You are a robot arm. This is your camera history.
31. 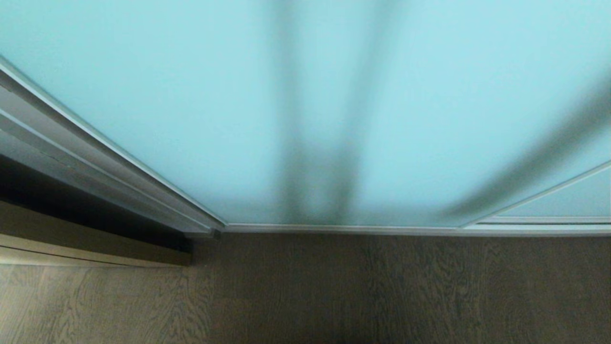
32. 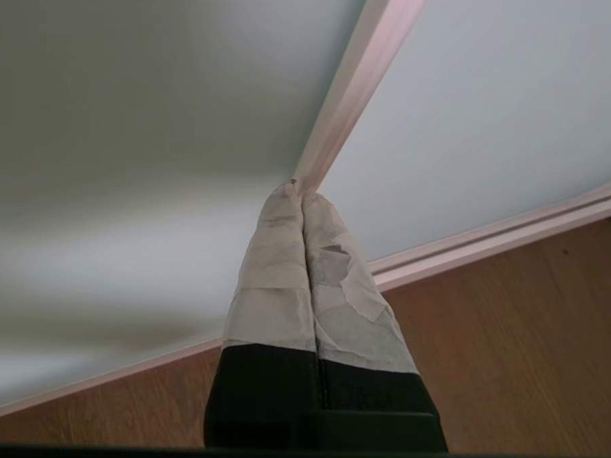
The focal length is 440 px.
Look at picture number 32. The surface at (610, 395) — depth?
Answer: Approximately 95.7 cm.
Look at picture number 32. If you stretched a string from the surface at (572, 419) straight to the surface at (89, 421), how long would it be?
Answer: I'd say 91.6 cm.
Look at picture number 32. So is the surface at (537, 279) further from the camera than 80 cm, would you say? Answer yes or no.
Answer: yes
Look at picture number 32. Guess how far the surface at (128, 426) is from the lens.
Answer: It's roughly 72.5 cm from the lens.
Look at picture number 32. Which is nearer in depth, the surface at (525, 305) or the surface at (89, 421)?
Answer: The surface at (89, 421), it seems.
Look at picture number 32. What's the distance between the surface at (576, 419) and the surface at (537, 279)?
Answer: Close to 28.0 cm.
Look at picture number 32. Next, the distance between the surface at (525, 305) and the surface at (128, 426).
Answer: I get 83.3 cm.
